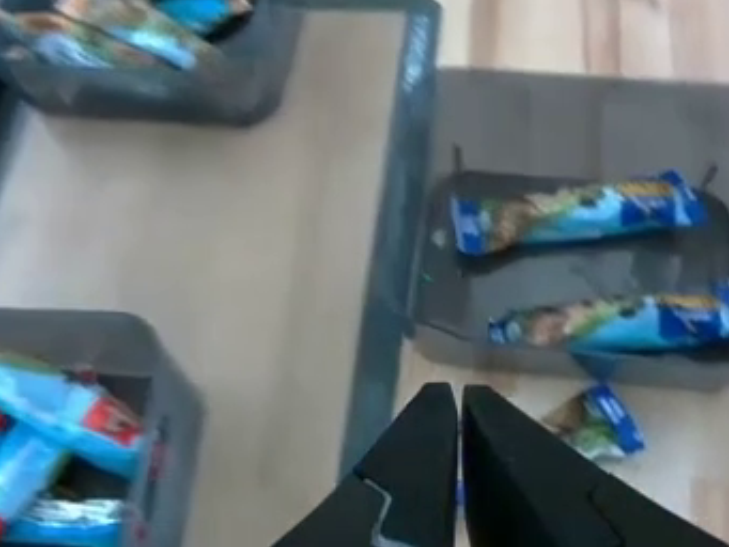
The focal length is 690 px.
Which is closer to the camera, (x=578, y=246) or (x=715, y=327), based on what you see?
(x=715, y=327)

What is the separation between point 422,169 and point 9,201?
26.2 cm

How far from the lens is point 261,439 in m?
0.366

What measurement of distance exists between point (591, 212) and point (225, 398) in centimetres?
22.1

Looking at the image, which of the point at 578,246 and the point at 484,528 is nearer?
the point at 484,528

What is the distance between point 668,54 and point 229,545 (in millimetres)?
391

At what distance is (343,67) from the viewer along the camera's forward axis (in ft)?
1.518

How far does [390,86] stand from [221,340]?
196 millimetres

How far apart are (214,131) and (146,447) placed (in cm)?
22.6

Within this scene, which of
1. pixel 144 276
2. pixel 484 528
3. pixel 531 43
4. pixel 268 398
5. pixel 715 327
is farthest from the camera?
pixel 531 43

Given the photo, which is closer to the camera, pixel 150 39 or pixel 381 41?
pixel 150 39

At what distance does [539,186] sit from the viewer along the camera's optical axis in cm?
39.9

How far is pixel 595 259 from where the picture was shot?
0.380 m

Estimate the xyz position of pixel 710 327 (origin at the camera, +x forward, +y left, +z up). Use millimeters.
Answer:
(334, -171, -27)

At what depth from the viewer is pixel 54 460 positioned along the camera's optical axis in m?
0.339

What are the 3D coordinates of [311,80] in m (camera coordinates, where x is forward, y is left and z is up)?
(0.461, 0.035, 0.127)

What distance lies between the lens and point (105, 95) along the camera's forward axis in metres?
0.446

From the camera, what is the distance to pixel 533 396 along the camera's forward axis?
35.6 cm

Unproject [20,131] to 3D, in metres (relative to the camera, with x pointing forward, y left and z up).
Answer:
(0.471, 0.229, 0.095)

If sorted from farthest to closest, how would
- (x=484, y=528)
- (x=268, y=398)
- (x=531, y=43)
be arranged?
1. (x=531, y=43)
2. (x=268, y=398)
3. (x=484, y=528)

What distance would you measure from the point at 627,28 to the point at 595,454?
28.3cm

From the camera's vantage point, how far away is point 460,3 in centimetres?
47.4

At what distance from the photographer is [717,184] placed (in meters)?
0.379
